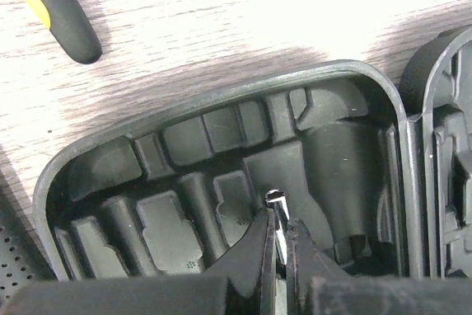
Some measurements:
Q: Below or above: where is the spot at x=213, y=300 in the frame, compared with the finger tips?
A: Below.
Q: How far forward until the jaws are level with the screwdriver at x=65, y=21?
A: 1.3 inches.
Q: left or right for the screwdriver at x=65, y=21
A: Left.
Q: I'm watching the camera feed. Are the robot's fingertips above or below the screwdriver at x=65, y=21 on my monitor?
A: Below.
